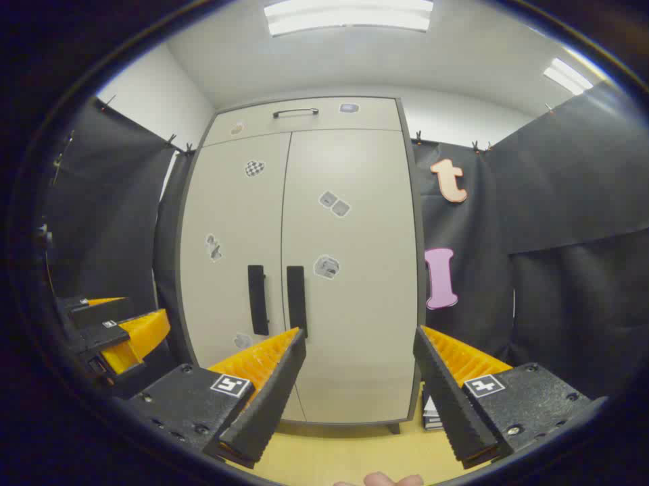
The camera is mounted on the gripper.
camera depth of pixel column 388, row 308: 36cm
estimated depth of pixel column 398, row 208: 39cm
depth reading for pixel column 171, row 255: 78cm
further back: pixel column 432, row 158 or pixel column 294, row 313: pixel column 432, row 158
